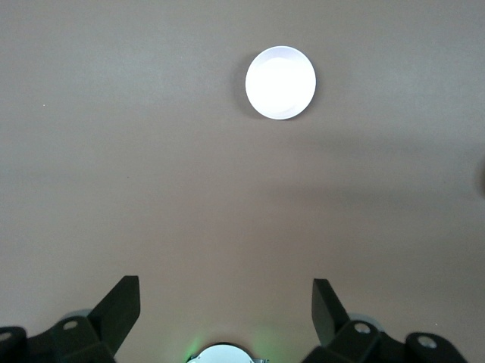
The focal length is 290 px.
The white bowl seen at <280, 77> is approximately 124 millimeters in width.
